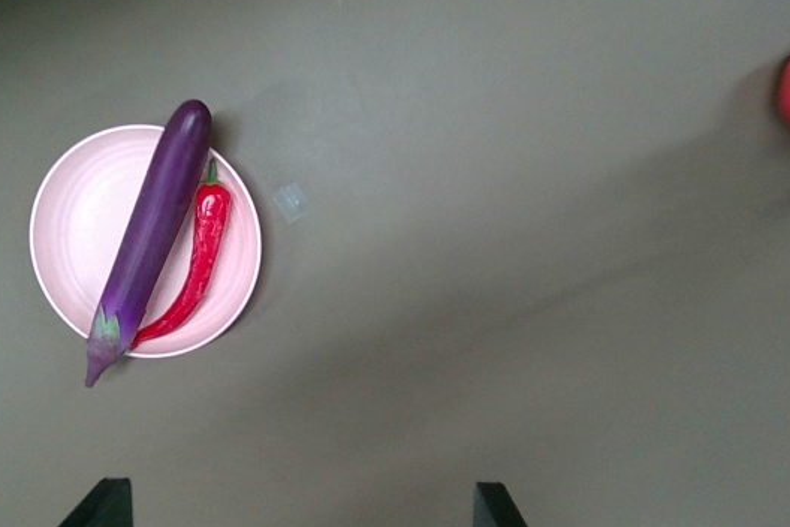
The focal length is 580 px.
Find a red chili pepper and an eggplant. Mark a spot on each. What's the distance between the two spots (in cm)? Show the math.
Red chili pepper: at (213, 199), depth ≈ 48.3 cm
Eggplant: at (180, 154), depth ≈ 45.0 cm
Offset across the image ≈ 3.6 cm
Depth offset = 48.3 − 45.0 = 3.3 cm
Distance = √(offset across the image² + depth offset²) = √(3.6² + 3.3²) = 4.9 cm
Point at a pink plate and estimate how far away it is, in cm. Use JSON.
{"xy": [87, 195], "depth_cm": 50.2}
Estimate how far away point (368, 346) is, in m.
0.52
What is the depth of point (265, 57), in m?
0.49
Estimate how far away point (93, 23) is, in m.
0.49
